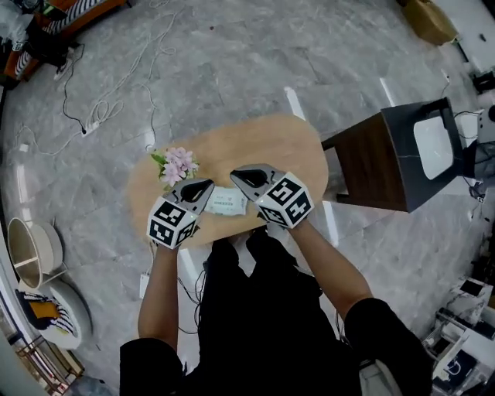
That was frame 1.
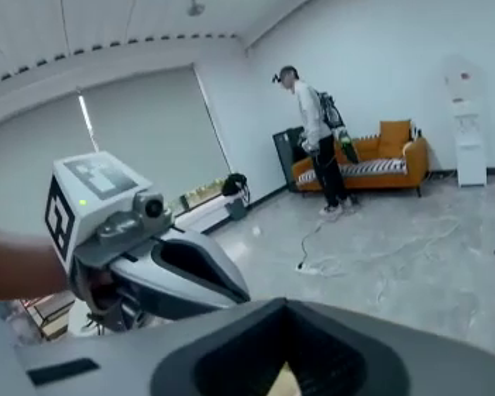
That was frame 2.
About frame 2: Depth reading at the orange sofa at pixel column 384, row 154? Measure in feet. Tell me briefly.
Maybe 7.2 ft.
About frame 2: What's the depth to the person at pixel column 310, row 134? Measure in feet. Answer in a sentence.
I'd estimate 6.3 ft.
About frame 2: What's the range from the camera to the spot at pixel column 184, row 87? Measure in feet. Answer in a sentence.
It's 10.4 ft away.
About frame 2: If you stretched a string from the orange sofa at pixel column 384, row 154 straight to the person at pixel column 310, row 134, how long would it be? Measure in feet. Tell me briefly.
About 3.5 ft, straight-line.
